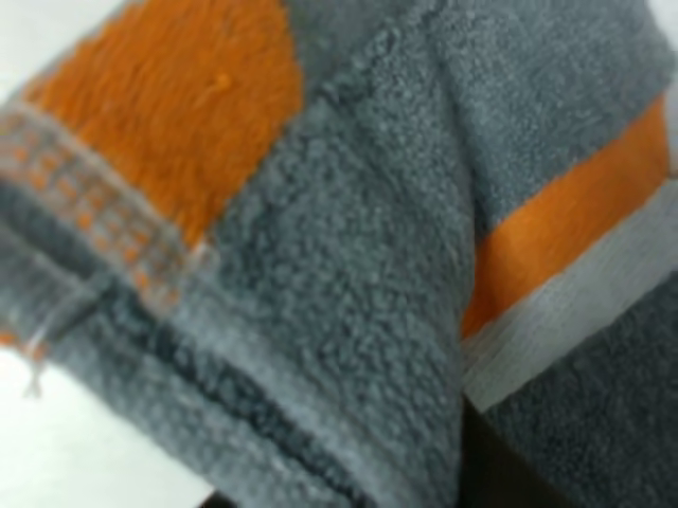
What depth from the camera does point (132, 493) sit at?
17.6 cm

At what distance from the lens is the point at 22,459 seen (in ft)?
0.565

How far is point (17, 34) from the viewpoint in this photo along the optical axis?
0.167 metres

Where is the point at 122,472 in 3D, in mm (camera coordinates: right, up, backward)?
(-58, -60, -176)

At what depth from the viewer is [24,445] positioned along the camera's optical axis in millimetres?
172

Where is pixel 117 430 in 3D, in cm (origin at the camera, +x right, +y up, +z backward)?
(-6.0, -4.9, -17.6)

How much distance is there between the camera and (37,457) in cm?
17.2

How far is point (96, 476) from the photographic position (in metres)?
0.174

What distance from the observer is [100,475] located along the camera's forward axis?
175 mm

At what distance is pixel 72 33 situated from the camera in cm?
16.8

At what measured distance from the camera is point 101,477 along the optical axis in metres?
0.175

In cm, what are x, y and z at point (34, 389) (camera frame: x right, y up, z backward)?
(-8.0, -3.7, -17.2)
